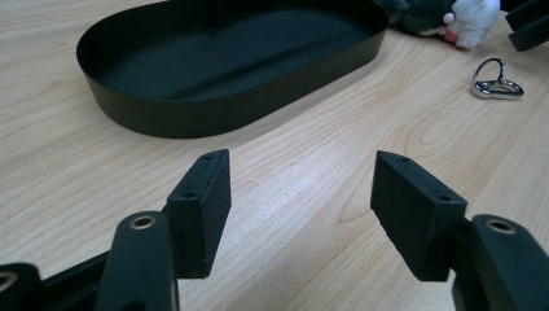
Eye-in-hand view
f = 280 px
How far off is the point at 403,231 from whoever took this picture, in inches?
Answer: Around 3.2 in.
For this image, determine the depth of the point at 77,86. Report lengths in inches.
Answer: Around 8.5 in.
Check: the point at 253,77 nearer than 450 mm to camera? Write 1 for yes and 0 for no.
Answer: 1
